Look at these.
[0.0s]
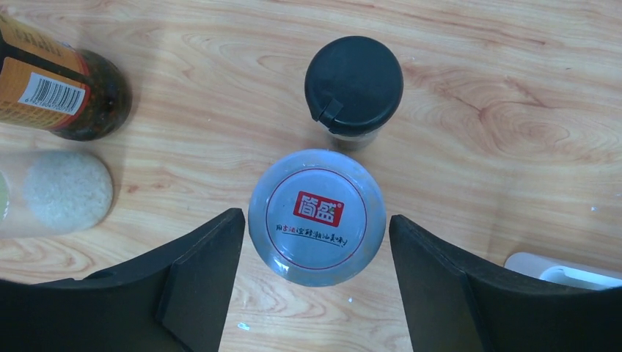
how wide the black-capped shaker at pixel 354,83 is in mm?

Around 42 mm

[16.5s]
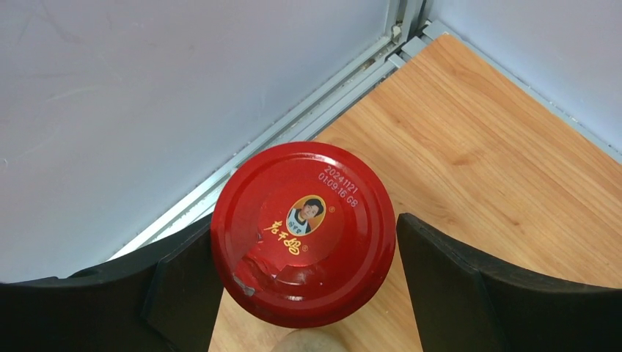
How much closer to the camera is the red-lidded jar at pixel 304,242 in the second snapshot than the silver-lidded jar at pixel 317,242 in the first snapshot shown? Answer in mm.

22 mm

